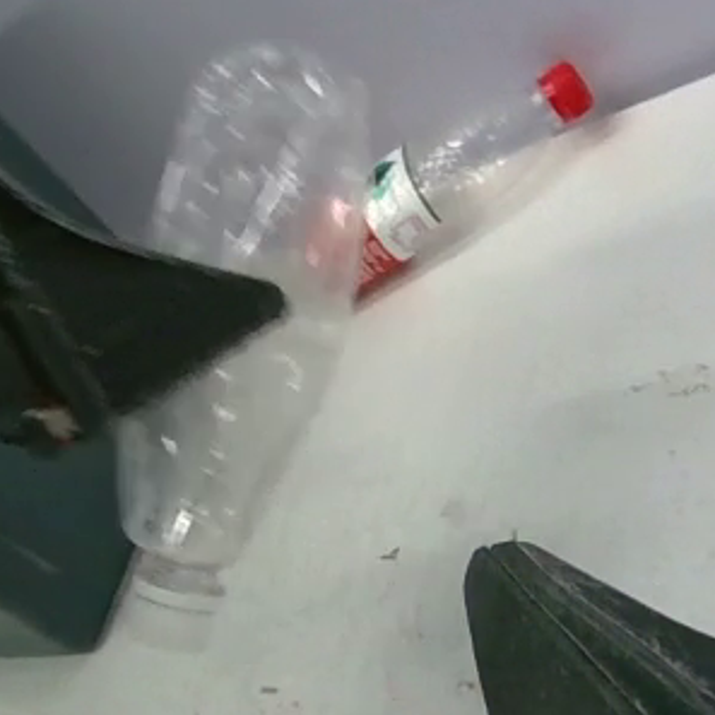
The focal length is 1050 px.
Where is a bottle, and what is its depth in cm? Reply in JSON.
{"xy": [439, 184], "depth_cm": 60.8}
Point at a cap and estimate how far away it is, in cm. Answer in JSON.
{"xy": [559, 83], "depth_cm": 57.5}
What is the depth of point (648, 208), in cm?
53.3
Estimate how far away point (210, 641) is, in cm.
58.2
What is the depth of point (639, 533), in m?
0.429
